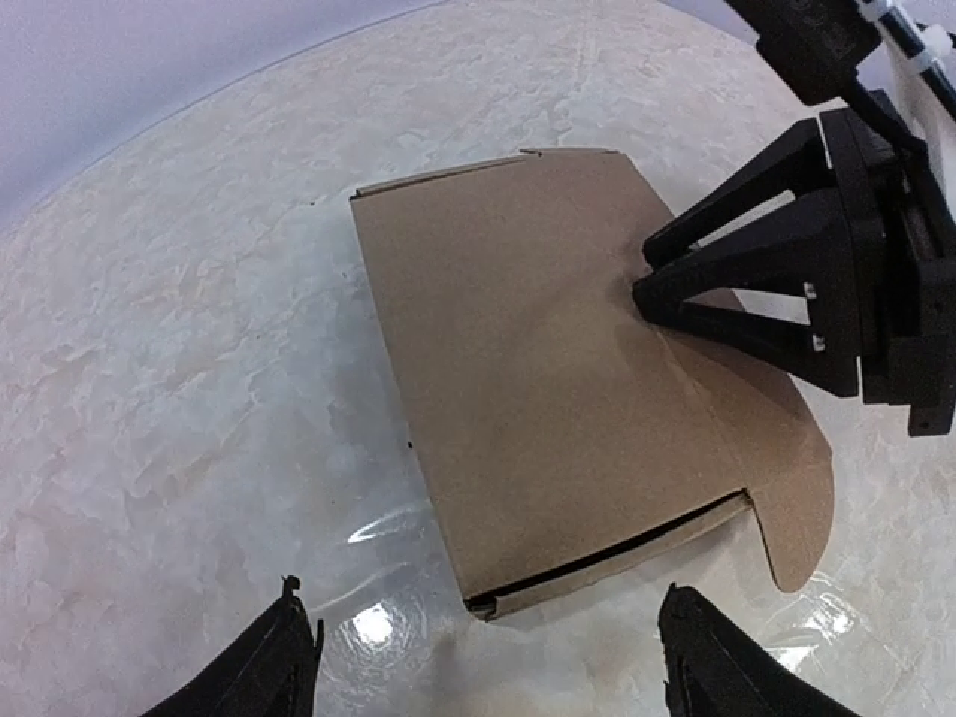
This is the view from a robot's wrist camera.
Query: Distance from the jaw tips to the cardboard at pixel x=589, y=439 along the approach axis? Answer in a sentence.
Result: To be level with the cardboard, the gripper must still advance 66 millimeters.
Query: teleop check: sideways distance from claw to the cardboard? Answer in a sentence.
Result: Lining my fingers up with the cardboard takes a sideways move of 32 millimeters to the right.
